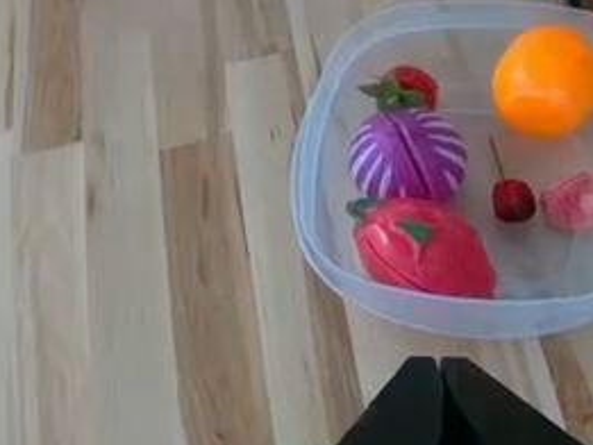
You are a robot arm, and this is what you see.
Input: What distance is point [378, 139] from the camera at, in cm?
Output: Maybe 35cm.
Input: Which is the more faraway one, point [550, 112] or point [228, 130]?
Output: Point [228, 130].
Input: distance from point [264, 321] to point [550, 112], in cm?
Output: Estimated: 17cm.
